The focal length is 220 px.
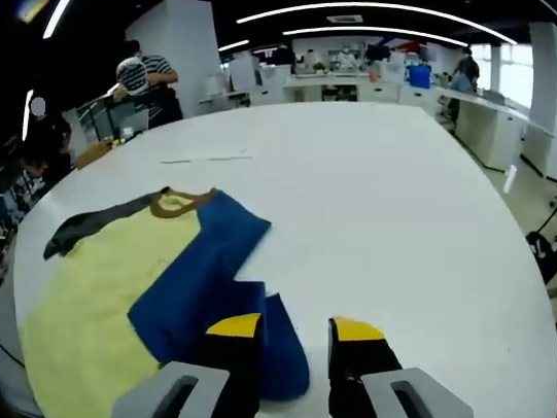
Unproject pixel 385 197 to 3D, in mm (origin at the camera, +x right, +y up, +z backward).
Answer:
(129, 15, -241)

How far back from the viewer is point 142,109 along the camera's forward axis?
4.456 feet

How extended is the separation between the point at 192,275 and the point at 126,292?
0.091m

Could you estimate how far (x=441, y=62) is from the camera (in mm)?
2892

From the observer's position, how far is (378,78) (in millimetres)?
1708

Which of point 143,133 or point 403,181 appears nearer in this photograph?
point 403,181

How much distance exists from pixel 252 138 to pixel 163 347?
0.466 meters

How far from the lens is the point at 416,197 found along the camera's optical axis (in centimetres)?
23.3

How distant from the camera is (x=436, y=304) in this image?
124 millimetres

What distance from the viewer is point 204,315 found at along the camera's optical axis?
6.03 inches

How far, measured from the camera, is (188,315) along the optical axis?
0.150 metres

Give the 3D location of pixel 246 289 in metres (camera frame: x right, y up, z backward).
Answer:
(-0.027, -0.067, -0.171)

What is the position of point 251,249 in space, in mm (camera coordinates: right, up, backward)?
(-26, -40, -211)

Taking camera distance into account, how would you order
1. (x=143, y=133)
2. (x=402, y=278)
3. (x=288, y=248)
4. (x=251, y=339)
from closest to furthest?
(x=251, y=339), (x=402, y=278), (x=288, y=248), (x=143, y=133)

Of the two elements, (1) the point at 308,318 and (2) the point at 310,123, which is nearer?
(1) the point at 308,318

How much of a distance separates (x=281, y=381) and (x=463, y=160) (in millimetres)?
440

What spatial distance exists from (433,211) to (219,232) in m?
0.246

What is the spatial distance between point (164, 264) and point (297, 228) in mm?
150

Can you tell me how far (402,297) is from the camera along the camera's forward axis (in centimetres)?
13.8

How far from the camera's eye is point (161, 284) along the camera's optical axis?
17.9cm

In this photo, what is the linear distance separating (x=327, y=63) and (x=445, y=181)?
17.404 feet

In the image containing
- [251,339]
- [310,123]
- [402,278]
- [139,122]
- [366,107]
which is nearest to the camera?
[251,339]
